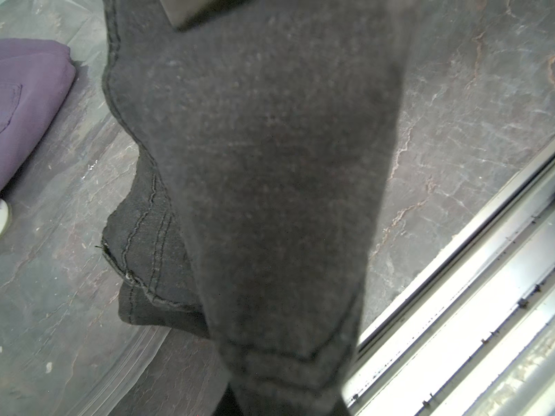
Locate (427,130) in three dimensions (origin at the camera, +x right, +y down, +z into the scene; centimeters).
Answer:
(13.9, -6.7, 21.3)

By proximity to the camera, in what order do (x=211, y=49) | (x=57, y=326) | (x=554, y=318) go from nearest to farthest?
(x=211, y=49) < (x=554, y=318) < (x=57, y=326)

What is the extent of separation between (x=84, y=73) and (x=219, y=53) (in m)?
0.354

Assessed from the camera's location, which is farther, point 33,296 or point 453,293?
point 33,296

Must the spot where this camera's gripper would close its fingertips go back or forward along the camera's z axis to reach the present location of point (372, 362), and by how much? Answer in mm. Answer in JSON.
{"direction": "forward", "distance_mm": 80}

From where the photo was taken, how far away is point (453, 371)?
16.8cm

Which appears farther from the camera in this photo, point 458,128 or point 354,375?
point 458,128

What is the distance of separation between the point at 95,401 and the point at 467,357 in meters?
0.292

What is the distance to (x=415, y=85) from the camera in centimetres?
22.7

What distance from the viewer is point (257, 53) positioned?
63mm

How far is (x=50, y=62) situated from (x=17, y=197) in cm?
16.7

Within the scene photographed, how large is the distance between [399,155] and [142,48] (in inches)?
8.07

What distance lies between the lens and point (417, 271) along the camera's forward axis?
0.186 meters

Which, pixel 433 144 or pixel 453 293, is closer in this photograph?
pixel 453 293

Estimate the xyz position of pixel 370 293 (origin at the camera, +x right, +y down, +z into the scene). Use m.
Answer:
(0.074, 0.063, 0.187)

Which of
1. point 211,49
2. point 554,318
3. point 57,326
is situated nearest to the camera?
point 211,49

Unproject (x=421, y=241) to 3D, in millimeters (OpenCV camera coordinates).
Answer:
(118, 26, 191)

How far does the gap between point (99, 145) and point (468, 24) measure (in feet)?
1.377

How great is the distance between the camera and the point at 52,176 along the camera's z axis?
10.41 inches

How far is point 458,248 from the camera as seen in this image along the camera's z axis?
0.612 feet

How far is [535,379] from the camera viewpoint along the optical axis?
0.159 metres

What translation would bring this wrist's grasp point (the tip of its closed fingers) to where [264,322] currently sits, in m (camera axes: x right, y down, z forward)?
(-0.004, -0.018, -0.030)

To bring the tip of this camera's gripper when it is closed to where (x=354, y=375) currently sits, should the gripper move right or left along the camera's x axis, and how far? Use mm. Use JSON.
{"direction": "right", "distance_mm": 57}

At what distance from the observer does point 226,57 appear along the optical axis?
0.218ft

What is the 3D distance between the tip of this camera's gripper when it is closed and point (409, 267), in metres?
0.139

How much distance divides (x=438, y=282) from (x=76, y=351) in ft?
1.022

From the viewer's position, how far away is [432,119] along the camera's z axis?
0.707ft
